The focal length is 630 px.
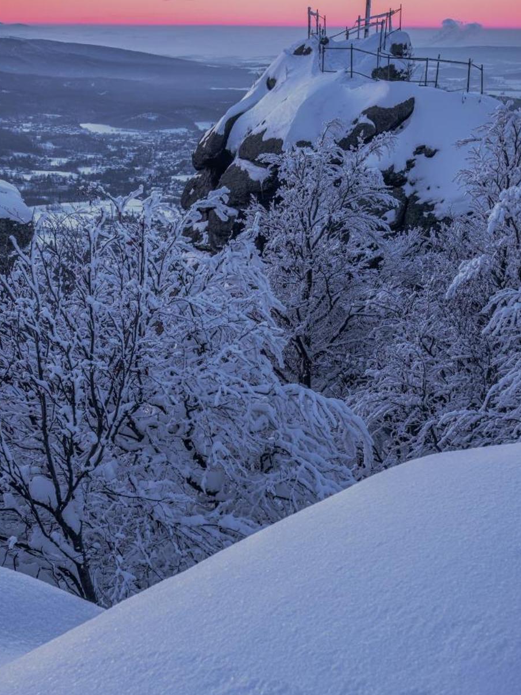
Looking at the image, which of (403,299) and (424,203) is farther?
(424,203)

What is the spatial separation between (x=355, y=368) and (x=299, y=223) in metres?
4.31

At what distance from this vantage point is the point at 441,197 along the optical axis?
22.7 m

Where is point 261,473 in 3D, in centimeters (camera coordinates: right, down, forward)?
(2, 181, 891)

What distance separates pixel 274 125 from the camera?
26718 millimetres

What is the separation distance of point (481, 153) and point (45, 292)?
11.3 metres

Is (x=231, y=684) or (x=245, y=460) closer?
(x=231, y=684)

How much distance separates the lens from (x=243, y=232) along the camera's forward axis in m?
12.8

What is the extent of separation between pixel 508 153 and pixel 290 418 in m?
9.18

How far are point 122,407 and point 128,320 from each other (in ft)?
3.96

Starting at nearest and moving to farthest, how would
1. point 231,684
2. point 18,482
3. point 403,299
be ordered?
point 231,684 → point 18,482 → point 403,299

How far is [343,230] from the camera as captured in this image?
1781 centimetres

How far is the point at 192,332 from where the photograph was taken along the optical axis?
8733 millimetres

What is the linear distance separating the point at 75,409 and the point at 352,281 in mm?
12067

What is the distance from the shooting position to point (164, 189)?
11.3m

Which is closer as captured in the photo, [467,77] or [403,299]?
[403,299]

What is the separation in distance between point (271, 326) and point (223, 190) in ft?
10.6

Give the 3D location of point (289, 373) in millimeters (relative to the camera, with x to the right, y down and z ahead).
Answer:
(803, 746, 17426)

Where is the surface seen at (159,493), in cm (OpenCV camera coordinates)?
(-125, 181, 764)

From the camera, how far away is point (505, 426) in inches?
365

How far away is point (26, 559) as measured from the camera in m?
7.58

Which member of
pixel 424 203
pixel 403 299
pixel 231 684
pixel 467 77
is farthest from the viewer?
pixel 467 77

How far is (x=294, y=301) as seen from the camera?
1733 centimetres
